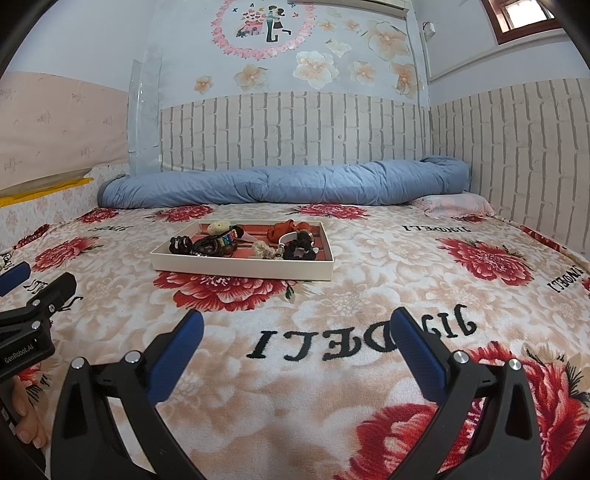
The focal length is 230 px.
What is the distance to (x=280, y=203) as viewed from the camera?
3.146ft

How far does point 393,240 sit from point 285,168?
0.711 metres

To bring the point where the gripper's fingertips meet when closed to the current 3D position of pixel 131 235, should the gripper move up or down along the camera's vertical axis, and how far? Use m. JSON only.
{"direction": "up", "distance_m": 0.058}

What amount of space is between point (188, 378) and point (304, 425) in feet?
0.369

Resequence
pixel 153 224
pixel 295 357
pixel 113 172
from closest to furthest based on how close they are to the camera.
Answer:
pixel 295 357 < pixel 153 224 < pixel 113 172

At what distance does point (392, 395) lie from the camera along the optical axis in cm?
14.7

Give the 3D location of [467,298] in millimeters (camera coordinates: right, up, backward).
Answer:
(267, -87, -271)

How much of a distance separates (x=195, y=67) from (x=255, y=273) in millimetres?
1528

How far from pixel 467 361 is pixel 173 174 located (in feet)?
4.115

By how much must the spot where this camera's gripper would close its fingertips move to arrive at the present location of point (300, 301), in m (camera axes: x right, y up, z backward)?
(0.005, -0.046, -0.179)

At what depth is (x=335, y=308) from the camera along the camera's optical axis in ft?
0.945

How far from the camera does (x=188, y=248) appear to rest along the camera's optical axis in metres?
0.403

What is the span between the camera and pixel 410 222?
27.09 inches

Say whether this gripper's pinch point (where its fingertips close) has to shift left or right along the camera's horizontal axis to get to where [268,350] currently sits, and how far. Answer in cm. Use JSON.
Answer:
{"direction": "left", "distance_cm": 2.9}

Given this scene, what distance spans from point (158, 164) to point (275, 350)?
154.1cm

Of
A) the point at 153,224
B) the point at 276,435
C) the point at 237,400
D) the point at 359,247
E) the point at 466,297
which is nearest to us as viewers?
the point at 276,435

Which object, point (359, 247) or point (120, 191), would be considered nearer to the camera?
point (359, 247)

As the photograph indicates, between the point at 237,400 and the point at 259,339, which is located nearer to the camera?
the point at 237,400

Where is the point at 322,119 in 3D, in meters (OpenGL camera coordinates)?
(0.158, 0.736, -1.225)

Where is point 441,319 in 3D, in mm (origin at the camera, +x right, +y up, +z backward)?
(188, -100, -237)

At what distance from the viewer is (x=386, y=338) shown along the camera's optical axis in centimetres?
22.0

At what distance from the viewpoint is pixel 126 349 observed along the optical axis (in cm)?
18.1

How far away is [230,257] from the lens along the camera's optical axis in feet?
1.428

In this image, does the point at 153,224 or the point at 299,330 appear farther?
the point at 153,224

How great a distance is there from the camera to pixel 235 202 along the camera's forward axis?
37.58 inches

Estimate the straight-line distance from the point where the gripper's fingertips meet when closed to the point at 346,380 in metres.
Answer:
0.107

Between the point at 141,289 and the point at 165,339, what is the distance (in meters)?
0.306
